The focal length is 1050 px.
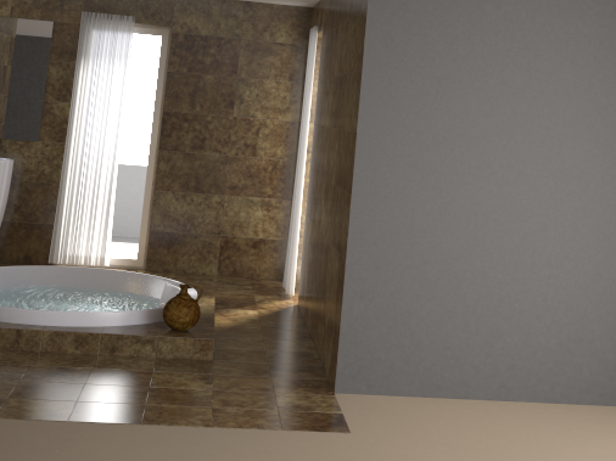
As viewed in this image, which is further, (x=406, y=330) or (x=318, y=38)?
(x=318, y=38)

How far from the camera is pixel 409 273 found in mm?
6141

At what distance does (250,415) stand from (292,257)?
3.48 meters

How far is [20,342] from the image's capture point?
661 cm

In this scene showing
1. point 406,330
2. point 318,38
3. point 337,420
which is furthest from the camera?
point 318,38

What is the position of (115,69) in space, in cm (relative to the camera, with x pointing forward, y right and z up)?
(959, -175, 144)

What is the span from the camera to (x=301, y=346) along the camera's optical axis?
729 centimetres

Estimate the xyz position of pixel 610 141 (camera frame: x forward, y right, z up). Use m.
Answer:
(6.16, 1.78, 0.50)

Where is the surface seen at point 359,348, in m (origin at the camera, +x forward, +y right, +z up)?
(6.16, 0.30, -0.63)

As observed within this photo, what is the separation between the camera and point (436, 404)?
6.10 metres

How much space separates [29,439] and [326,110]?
346 cm

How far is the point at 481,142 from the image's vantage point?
20.0 ft

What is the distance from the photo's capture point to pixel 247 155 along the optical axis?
9.80 metres

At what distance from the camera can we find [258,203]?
986cm

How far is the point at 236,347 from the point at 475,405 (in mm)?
1705

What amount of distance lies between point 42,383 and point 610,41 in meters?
3.68

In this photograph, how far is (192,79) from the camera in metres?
9.68

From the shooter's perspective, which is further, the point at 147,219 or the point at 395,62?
the point at 147,219

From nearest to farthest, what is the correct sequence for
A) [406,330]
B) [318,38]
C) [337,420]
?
[337,420], [406,330], [318,38]

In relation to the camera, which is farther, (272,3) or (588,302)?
(272,3)

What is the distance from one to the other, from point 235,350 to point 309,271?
1189 mm

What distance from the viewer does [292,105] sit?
9784 mm

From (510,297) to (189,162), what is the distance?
431 cm
